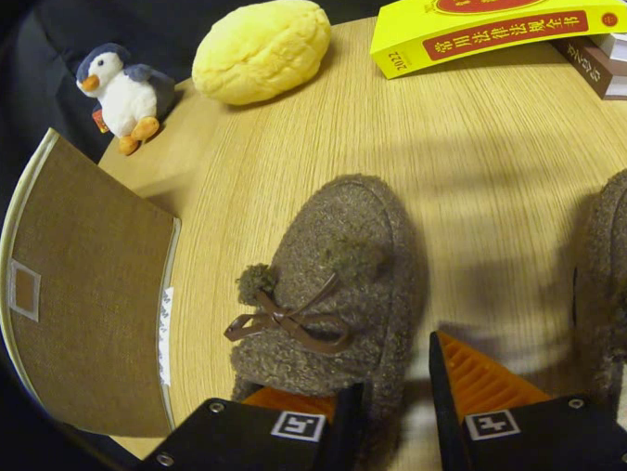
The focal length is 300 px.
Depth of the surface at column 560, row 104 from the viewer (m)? 0.173 m.
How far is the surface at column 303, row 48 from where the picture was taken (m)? 0.259 m.
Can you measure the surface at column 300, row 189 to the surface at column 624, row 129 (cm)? 29.2 cm.
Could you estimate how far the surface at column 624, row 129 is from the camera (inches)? 5.4 in.
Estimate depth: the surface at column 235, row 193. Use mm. 284 mm.
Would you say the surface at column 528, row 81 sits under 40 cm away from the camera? Yep.
